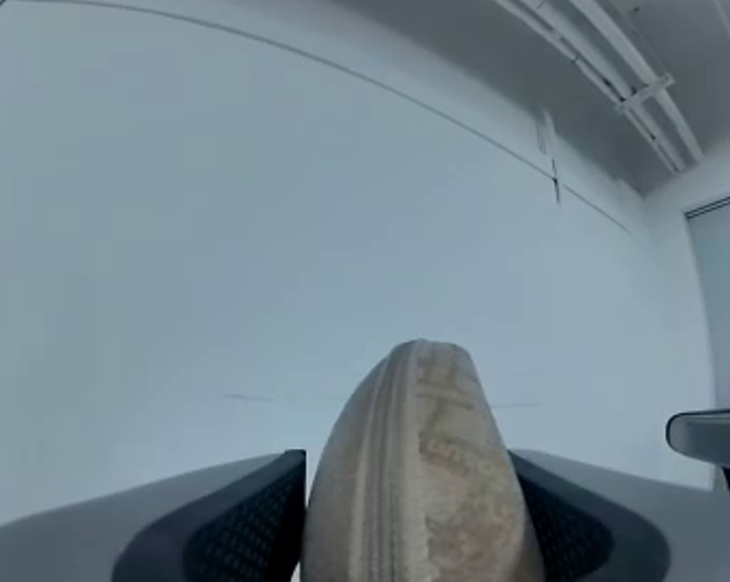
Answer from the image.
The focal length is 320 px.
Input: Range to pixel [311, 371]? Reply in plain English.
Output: In camera coordinates, pixel [311, 371] has a depth of 28.9 in.
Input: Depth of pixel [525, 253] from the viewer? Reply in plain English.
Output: Looking through the camera, pixel [525, 253] is about 45.1 in away.
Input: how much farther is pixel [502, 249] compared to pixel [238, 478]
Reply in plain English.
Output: Seen from the camera, pixel [502, 249] lies further off than pixel [238, 478] by about 39.7 in.
